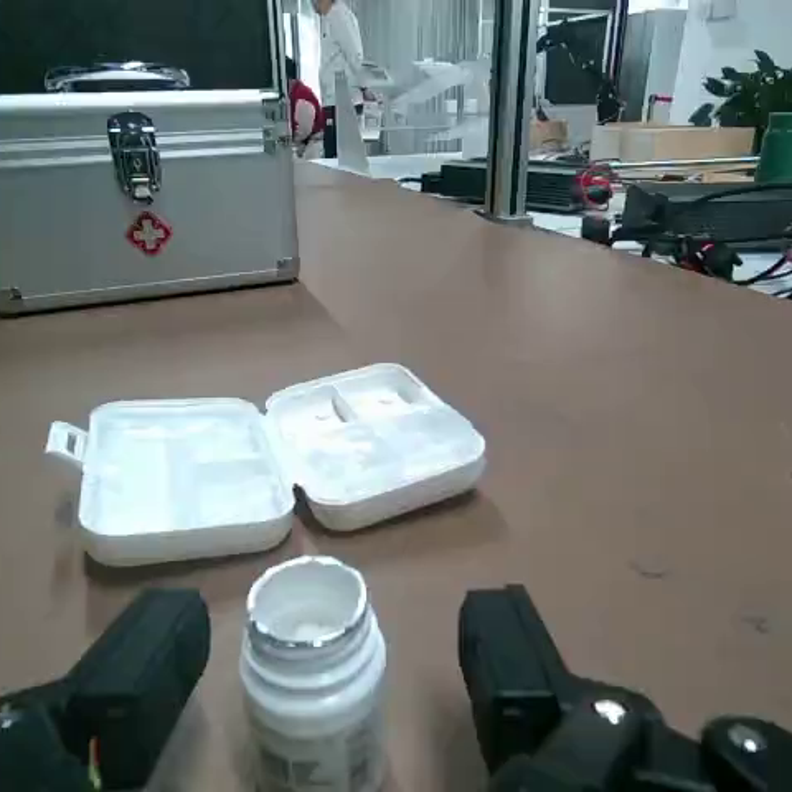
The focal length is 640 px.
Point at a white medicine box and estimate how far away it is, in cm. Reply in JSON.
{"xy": [273, 461], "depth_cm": 26.7}
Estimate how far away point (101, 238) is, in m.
0.495
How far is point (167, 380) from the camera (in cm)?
38.2
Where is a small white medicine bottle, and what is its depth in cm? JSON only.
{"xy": [314, 670], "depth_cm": 12.9}
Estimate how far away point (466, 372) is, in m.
0.384
